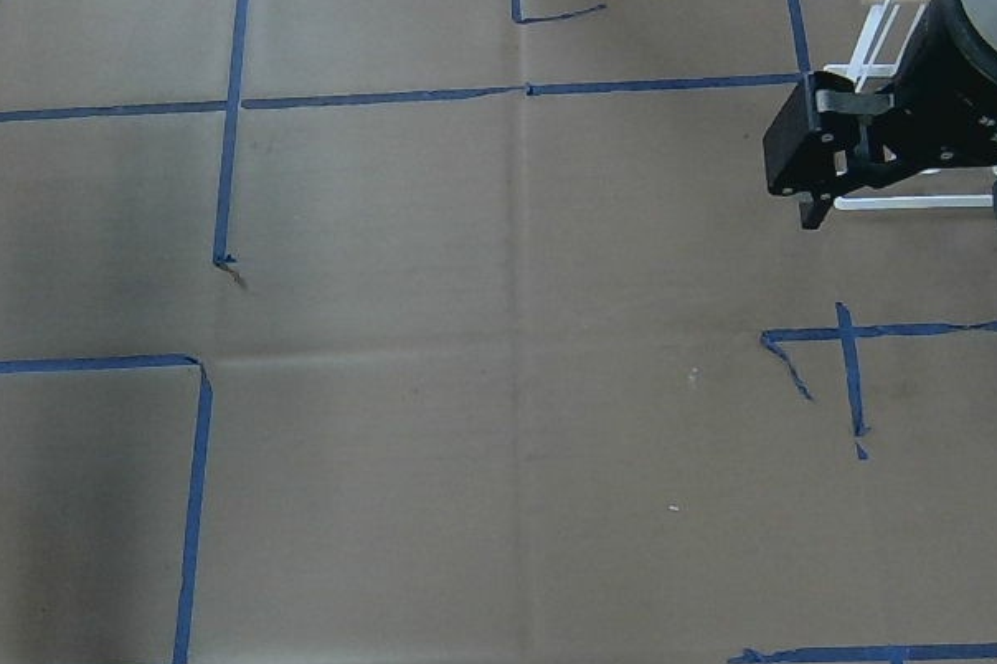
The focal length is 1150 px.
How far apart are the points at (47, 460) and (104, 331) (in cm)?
11.1
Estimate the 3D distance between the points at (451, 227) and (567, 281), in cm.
10.6
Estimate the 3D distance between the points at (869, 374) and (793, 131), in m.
0.43
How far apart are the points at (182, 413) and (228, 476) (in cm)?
6.4
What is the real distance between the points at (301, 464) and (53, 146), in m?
0.38
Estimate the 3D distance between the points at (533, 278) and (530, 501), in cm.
18.3
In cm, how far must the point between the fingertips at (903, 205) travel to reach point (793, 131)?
10.6
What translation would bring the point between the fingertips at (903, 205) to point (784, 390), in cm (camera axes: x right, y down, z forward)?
2.1, 9.5, 31.2
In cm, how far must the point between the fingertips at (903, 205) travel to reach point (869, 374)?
33.5
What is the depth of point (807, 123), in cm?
45.8
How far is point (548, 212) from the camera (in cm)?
93.7
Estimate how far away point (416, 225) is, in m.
0.94
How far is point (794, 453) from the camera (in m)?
0.84
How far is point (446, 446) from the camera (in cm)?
85.6
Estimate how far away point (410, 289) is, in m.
0.91
